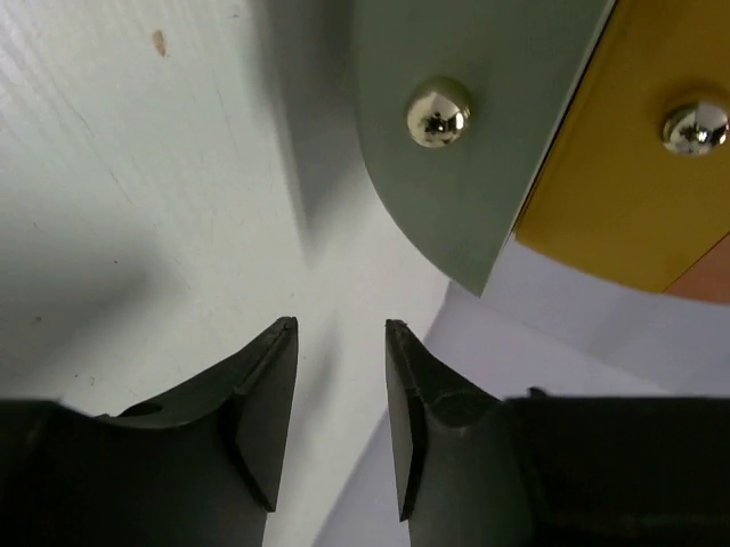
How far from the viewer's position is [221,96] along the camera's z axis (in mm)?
141

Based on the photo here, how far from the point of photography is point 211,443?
0.065 metres

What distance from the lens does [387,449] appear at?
2.947ft

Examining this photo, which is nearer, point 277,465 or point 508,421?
point 508,421

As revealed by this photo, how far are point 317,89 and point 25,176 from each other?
120 millimetres

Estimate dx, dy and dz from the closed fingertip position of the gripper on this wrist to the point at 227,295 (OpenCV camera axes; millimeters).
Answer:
(-50, -9, 45)

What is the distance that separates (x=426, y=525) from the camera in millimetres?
77

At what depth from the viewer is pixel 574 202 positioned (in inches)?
8.41

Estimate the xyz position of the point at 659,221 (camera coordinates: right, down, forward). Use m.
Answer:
(0.137, -0.025, 0.200)

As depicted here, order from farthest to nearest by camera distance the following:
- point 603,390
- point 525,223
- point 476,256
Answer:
point 603,390, point 525,223, point 476,256

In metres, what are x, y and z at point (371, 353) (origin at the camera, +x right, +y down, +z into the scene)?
(0.017, 0.087, 0.514)

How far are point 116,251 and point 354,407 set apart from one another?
1.525ft

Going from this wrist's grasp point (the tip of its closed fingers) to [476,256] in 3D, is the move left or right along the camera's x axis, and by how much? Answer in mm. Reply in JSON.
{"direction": "right", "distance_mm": 62}

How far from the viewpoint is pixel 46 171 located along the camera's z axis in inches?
4.05

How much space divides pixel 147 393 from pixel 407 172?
13.9 cm

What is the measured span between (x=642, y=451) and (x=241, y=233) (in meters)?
0.168

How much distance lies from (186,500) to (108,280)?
0.093 meters

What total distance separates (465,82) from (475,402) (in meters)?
0.112

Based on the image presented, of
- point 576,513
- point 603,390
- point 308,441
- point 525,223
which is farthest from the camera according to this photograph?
point 603,390

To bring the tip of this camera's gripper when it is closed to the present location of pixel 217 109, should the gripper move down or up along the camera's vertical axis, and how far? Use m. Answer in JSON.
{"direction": "up", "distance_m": 0.070}

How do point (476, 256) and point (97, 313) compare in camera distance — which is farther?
point (476, 256)

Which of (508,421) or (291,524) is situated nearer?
(508,421)

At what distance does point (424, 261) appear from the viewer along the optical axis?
1.846ft

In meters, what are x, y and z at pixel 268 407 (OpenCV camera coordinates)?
(-0.020, 0.030, 0.104)

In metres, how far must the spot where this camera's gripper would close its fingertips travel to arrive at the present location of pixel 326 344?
0.204

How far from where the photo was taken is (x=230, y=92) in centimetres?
14.4

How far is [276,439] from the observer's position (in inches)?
4.50
